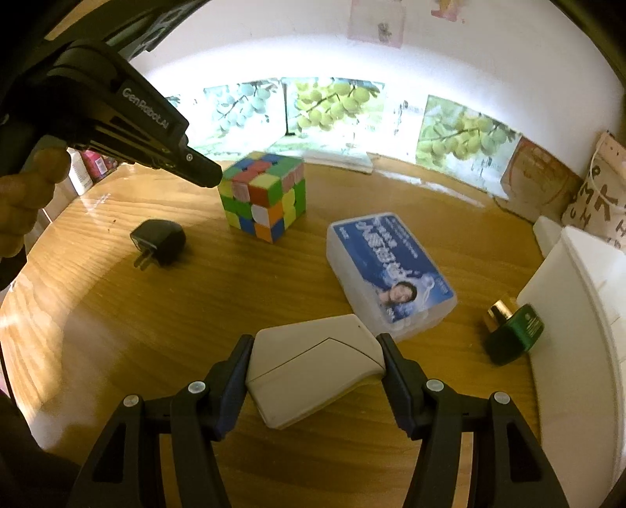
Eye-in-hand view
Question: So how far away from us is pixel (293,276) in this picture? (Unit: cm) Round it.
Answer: 18 centimeters

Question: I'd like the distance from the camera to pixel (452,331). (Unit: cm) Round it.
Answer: 15 centimeters

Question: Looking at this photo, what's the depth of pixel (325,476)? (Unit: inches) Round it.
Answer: 4 inches

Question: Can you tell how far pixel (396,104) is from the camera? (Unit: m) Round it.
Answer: 0.26 meters

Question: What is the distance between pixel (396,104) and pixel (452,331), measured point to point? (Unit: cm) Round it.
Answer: 30 centimeters

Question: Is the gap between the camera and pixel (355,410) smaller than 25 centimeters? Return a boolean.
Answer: True

